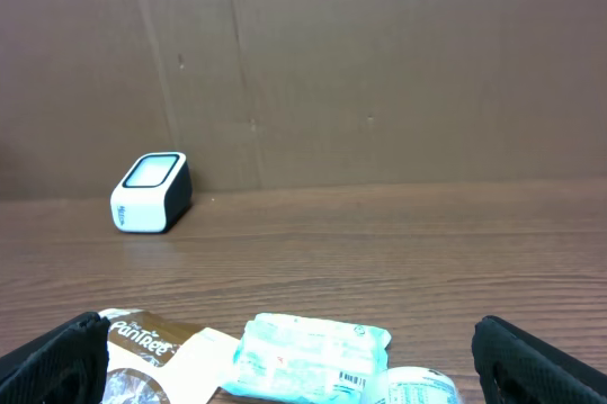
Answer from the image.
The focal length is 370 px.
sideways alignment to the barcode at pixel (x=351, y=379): 3.7 centimetres to the right
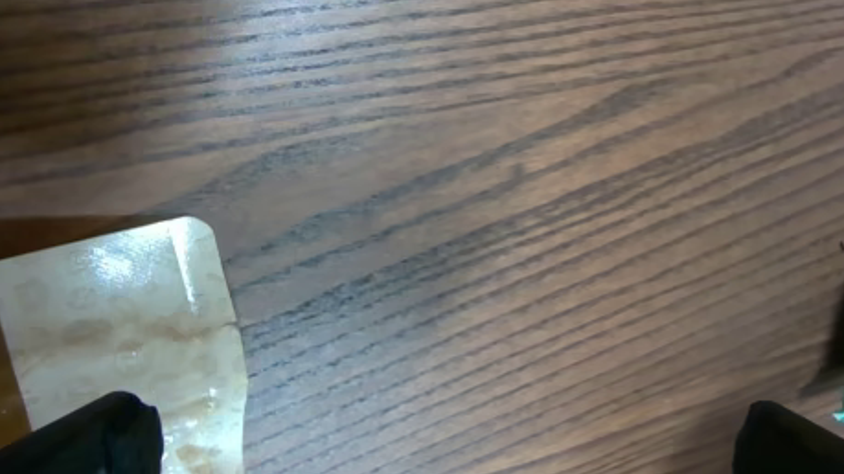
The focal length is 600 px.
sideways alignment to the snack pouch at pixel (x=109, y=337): 7.0 centimetres to the left
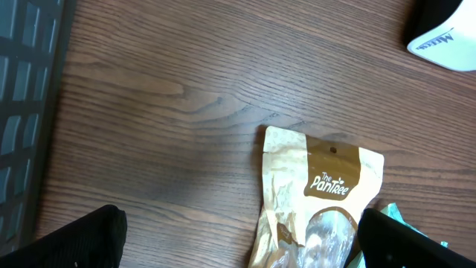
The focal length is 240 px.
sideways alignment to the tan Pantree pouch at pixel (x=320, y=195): 8.1 centimetres to the right
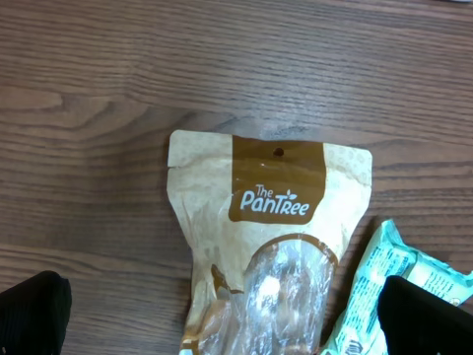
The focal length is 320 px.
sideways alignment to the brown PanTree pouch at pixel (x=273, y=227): 3.9 centimetres to the right
